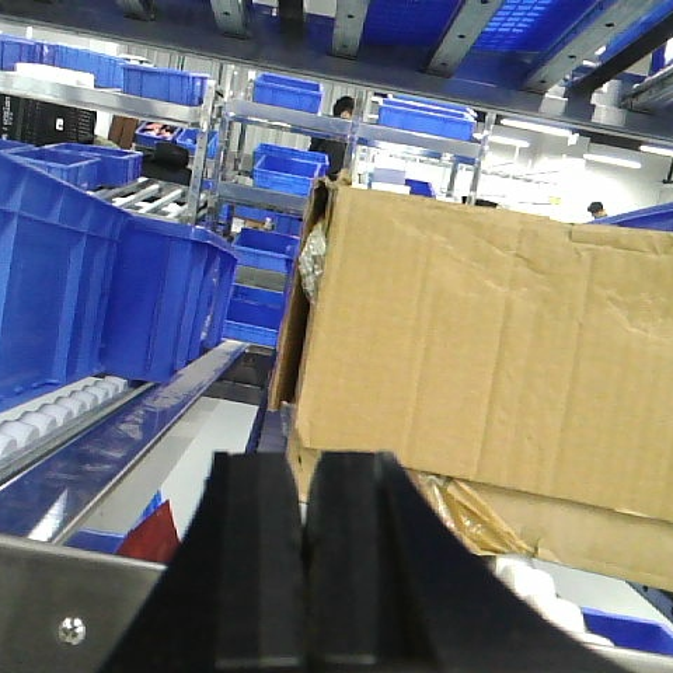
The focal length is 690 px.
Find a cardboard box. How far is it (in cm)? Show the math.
Pixel: (557, 365)
Endpoints: (509, 516), (549, 220)
Size in the image = √((549 − 509)² + (516 − 220)²) = 299 px
True size ≈ 19.1 cm
Depth = focal length × true size / size in the image = 690 × 19.1 / 299 = 44.1 cm
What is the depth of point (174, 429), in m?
0.530
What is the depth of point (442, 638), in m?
0.068
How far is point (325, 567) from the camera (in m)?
0.085
